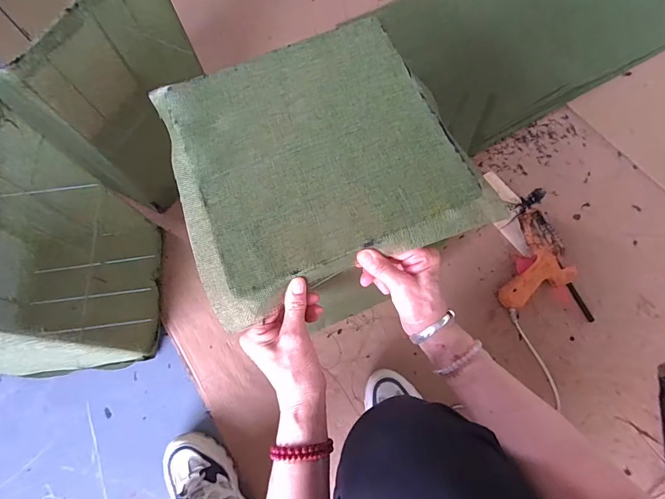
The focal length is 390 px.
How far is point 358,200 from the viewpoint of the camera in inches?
15.57

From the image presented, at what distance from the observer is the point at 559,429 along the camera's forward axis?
0.343 meters

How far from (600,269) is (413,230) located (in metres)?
0.603

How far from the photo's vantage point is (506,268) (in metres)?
0.762

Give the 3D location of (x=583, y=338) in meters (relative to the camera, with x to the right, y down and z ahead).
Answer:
(0.478, 0.169, 0.729)

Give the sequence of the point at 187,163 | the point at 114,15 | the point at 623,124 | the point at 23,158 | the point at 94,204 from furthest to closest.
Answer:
the point at 623,124
the point at 94,204
the point at 114,15
the point at 23,158
the point at 187,163

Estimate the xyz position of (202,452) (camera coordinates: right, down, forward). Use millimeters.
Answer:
(-215, 336, 648)

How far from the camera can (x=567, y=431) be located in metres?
0.341

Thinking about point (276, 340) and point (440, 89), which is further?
point (440, 89)

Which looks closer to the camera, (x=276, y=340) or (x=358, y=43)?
(x=276, y=340)

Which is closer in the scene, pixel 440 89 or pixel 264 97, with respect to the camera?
pixel 264 97

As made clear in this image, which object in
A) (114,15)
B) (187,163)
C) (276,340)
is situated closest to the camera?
(276,340)

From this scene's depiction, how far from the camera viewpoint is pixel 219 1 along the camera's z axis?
1.053 m

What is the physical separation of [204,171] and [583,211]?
788 millimetres

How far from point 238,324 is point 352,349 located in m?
0.419

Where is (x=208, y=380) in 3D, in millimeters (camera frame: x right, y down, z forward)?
(-234, 248, 740)

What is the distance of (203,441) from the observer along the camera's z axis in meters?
0.673

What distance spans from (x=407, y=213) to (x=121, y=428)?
674 millimetres

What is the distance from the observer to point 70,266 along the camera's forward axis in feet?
1.844

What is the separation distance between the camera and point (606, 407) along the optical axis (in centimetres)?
69.1

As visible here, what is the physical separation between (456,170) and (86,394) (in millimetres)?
768

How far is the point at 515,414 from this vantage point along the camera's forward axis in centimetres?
35.0

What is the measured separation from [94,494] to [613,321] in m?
0.998
